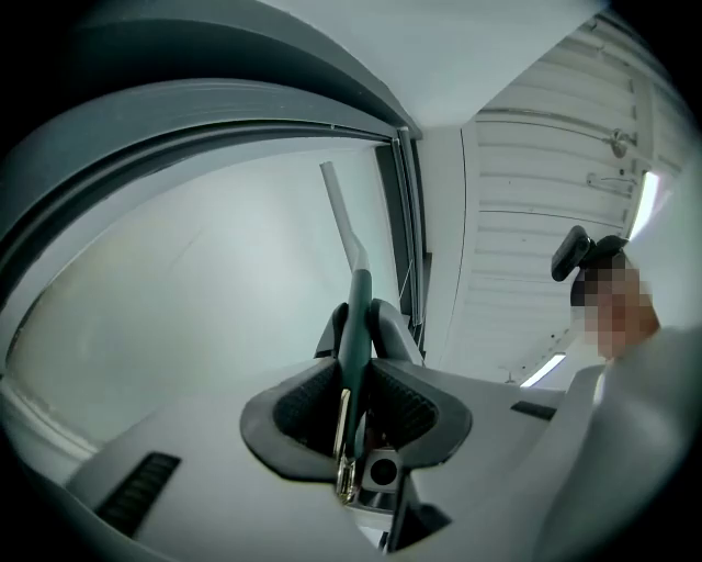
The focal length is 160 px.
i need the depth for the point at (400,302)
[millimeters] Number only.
823
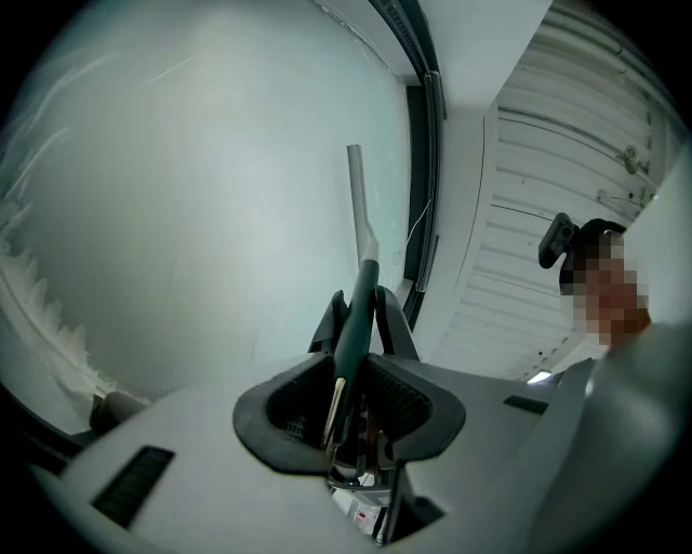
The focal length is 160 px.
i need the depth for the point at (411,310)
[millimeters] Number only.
633
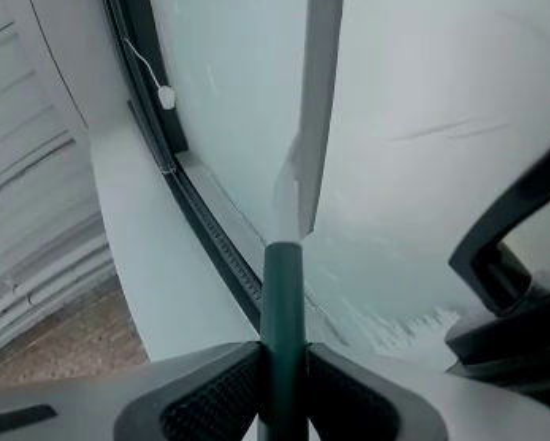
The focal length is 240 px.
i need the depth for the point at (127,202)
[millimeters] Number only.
742
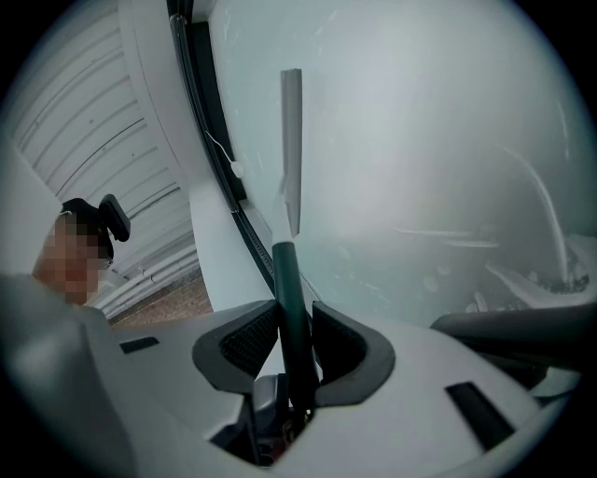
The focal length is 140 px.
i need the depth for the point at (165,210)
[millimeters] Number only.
1123
